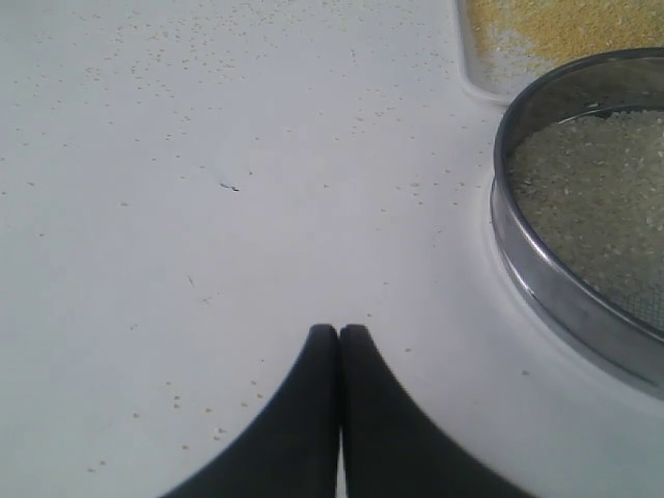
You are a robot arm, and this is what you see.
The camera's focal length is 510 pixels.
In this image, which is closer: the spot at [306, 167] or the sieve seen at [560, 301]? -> The sieve seen at [560, 301].
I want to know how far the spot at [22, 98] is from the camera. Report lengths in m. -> 0.392 m.
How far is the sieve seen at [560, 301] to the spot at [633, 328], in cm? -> 3.2 cm.
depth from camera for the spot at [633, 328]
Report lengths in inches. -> 7.5 in.
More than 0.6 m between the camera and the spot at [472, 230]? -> No.
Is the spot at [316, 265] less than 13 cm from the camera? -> No.
